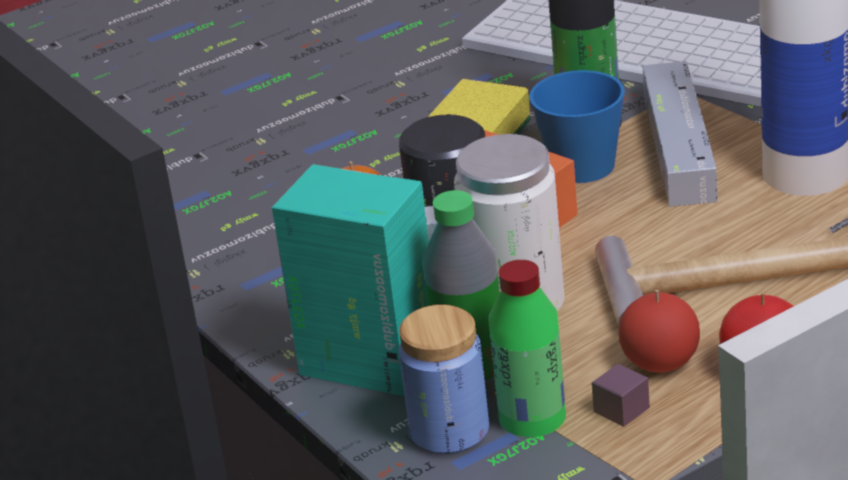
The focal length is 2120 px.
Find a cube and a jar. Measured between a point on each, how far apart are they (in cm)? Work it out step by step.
Cube: at (620, 395), depth ≈ 159.5 cm
Jar: at (443, 379), depth ≈ 156.2 cm
Offset across the image ≈ 13.4 cm
Depth offset = 159.5 - 156.2 = 3.3 cm
Straight-line distance = √(offset across the image² + depth offset²) = √(13.4² + 3.3²) = 13.8 cm
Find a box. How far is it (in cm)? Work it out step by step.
Pixel: (679, 134)
Edges: (654, 139), (704, 127)
Apparent size = √((704 - 654)² + (139 - 127)²) = 51 px
Actual size ≈ 4.7 cm
Depth = focal length · actual size / apparent size = 2120 · 4.7 / 51 = 195.4 cm
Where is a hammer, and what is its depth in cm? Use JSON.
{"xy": [710, 268], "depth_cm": 174.0}
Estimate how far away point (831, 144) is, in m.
1.836
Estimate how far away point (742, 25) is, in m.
2.107
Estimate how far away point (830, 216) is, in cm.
182.7
